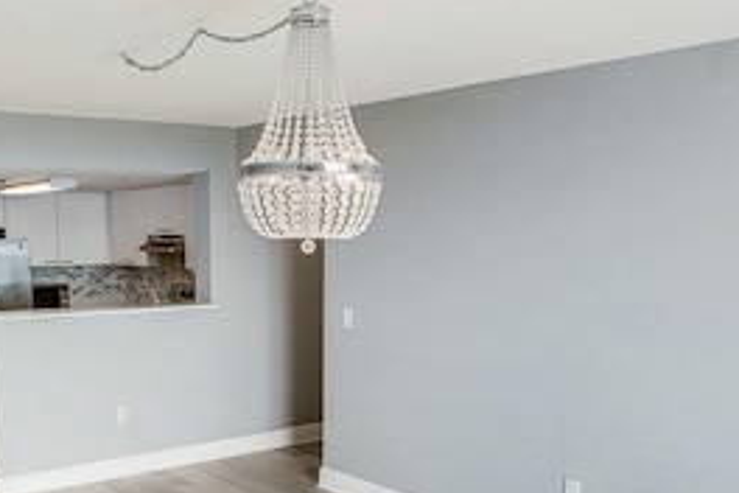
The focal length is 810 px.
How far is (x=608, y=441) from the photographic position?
3665mm

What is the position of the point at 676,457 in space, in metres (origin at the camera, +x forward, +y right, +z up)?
(3.46, 1.23, -0.88)

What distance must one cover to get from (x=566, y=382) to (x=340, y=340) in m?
1.57

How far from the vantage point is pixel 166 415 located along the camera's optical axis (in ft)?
17.6

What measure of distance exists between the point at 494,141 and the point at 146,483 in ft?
9.67

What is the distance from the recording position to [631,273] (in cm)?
364

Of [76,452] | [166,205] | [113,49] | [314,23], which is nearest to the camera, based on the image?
[314,23]

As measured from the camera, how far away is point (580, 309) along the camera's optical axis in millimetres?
3793

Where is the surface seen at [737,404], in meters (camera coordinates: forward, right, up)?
(3.30, 1.39, -0.63)

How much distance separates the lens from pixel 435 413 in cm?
438

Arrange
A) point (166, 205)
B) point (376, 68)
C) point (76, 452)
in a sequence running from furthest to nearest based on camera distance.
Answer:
point (166, 205)
point (76, 452)
point (376, 68)

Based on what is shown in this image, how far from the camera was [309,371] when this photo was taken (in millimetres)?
6214

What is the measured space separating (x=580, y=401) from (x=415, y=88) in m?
1.73

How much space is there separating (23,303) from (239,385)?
5.62ft

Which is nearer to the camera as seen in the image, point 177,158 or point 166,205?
point 177,158

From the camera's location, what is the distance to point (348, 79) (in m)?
3.98

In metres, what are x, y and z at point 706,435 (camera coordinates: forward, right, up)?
(3.38, 1.31, -0.77)

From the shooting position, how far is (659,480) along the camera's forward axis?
3504 mm

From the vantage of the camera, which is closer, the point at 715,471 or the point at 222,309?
the point at 715,471

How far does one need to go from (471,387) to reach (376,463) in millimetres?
877

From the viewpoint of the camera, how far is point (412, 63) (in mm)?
3661

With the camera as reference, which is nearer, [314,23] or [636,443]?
[314,23]

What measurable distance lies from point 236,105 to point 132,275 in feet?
12.5
